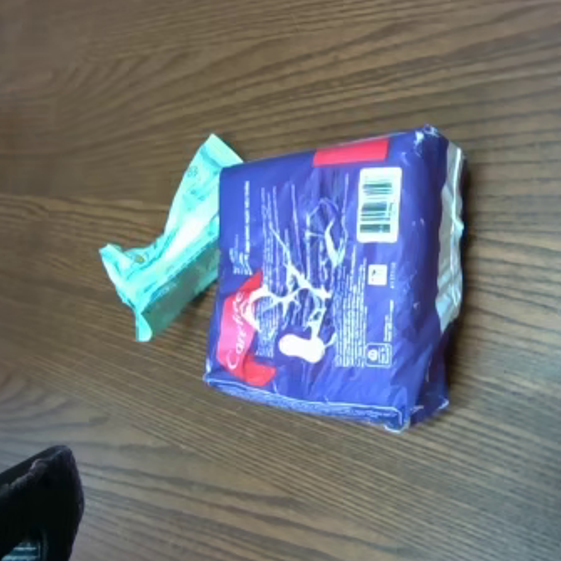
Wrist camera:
How far away from the viewer does the purple pack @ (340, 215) sit in metres? Answer: 0.246 metres
fingertips—the green packet @ (163, 273) distance in metres? Answer: 0.272 metres
